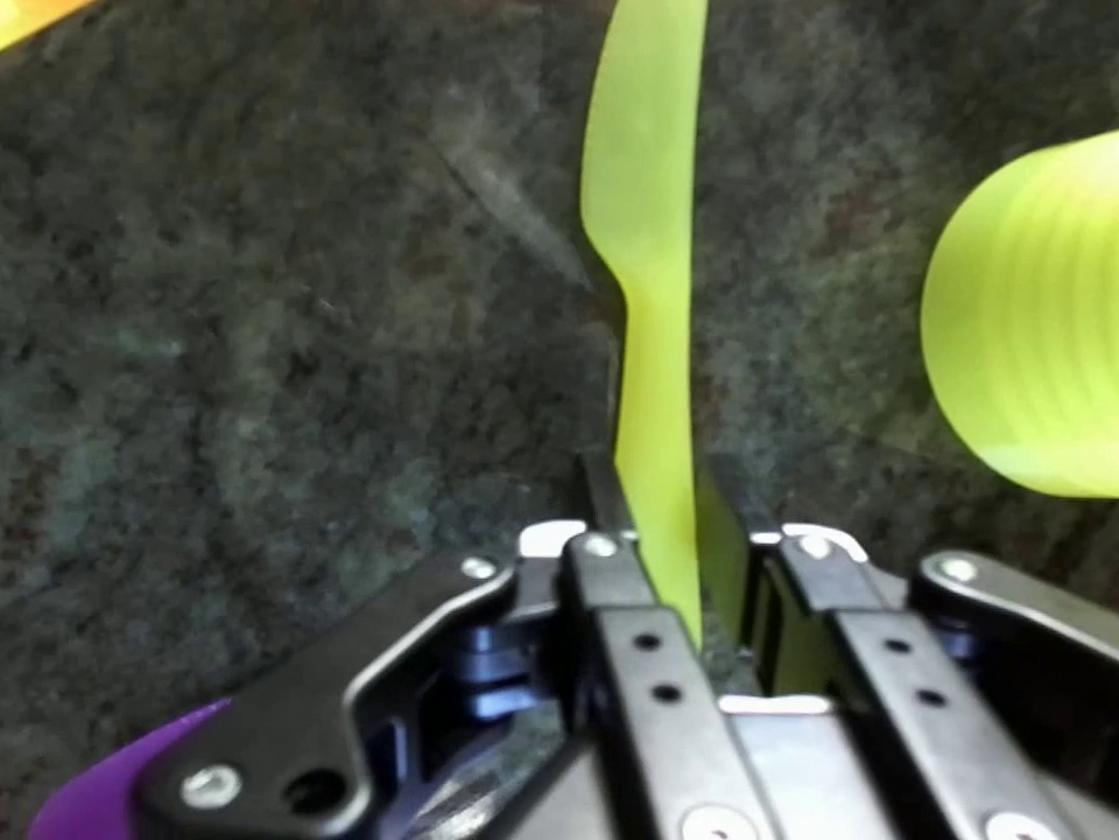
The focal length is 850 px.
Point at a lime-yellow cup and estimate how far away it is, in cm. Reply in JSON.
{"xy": [1079, 299], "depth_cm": 14.6}
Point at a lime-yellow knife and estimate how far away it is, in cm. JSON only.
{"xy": [645, 97], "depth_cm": 17.1}
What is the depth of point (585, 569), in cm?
12.1
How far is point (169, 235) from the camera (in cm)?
16.4
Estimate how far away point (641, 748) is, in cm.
7.8
